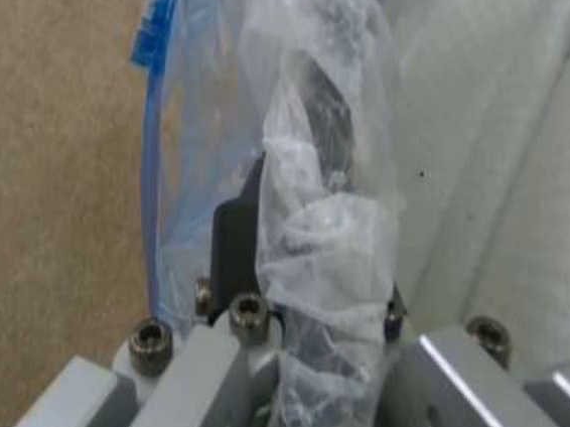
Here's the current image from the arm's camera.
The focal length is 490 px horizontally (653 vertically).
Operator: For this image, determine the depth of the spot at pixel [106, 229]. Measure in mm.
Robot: 452 millimetres
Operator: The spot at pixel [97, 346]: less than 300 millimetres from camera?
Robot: no
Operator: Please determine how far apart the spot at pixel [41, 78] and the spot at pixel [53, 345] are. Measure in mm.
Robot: 246 millimetres
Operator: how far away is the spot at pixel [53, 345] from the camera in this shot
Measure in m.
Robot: 0.395 metres
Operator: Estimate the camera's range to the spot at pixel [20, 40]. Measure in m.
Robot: 0.540 metres
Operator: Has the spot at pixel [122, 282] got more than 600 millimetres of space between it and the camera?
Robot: no
